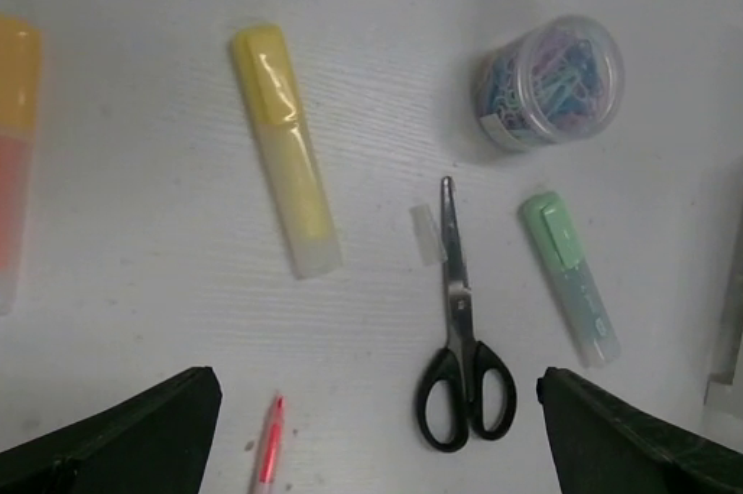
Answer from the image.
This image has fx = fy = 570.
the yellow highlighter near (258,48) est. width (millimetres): 23
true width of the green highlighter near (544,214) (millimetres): 23
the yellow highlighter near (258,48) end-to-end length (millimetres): 117
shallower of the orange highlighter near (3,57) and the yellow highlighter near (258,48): orange highlighter
